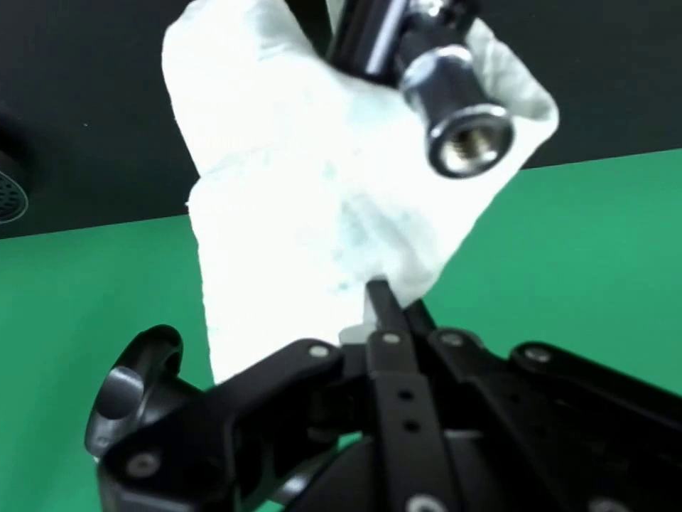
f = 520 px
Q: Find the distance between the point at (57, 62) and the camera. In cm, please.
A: about 29.3 centimeters
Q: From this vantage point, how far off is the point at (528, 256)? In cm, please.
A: about 55.3 centimeters
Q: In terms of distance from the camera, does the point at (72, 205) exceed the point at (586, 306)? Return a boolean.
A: false
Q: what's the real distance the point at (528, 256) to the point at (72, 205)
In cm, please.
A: about 44.1 centimeters
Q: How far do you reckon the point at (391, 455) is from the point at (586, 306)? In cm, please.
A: about 50.1 centimeters
